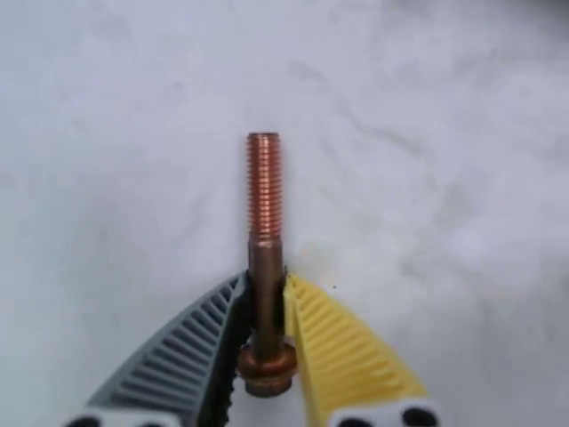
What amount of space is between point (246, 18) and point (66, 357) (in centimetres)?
13.2

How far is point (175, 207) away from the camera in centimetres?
12.6

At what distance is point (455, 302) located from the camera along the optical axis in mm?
121

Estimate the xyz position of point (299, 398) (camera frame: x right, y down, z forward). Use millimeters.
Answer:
(4, 63, 138)

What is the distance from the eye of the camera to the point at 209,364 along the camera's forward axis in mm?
87

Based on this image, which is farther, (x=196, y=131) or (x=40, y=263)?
(x=40, y=263)

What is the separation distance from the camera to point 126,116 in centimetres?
12.0

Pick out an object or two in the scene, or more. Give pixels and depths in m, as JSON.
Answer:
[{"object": "copper bolt", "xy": [264, 231], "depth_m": 0.115}]

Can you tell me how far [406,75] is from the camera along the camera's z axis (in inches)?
4.18

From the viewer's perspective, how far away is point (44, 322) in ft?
0.475

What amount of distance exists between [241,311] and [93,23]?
0.300ft

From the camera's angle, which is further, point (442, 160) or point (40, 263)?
point (40, 263)

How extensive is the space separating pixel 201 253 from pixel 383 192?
2.36 inches

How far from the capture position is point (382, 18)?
0.103 m

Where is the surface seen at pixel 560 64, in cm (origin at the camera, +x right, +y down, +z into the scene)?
(6.9, -3.8, 10.0)

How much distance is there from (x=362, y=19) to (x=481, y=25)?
30 millimetres

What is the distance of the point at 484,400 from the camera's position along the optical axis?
0.128 meters
